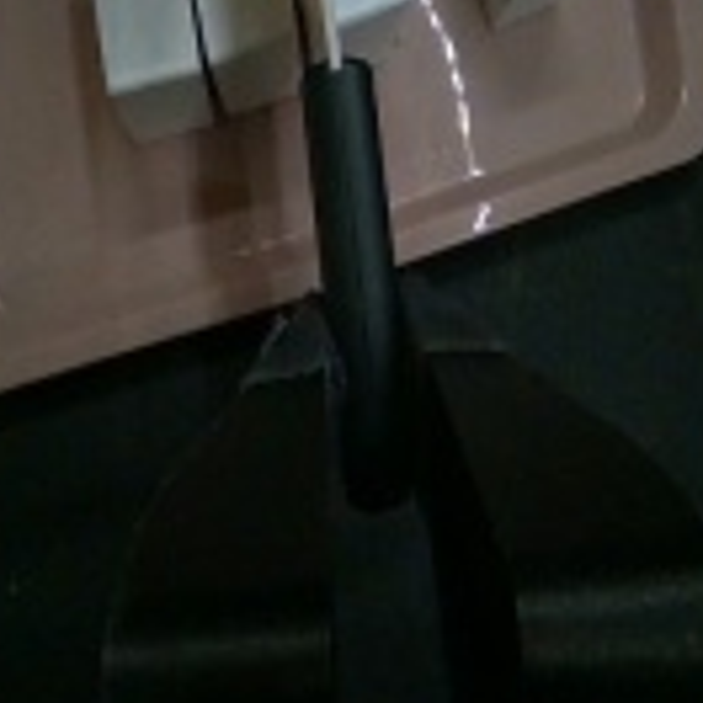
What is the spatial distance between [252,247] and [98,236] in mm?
41

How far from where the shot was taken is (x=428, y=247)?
0.219m

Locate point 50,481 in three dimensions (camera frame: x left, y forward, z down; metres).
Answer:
(0.077, 0.216, 0.025)

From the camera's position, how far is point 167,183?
0.730 ft

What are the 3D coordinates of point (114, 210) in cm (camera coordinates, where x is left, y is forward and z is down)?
(6.3, 22.1, -2.8)

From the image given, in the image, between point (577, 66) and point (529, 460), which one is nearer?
point (529, 460)

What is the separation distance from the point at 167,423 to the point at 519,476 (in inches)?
5.73

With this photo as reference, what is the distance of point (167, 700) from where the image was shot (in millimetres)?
74

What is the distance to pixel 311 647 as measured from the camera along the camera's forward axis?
74mm

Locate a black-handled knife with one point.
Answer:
[332, 173]

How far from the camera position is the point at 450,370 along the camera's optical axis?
110mm

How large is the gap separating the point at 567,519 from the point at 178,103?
0.148 m

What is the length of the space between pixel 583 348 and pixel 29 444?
14.8cm

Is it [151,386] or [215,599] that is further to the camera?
[151,386]

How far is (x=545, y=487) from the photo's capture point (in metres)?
0.088

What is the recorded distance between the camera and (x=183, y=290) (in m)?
0.216

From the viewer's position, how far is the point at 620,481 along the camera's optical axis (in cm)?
8.8
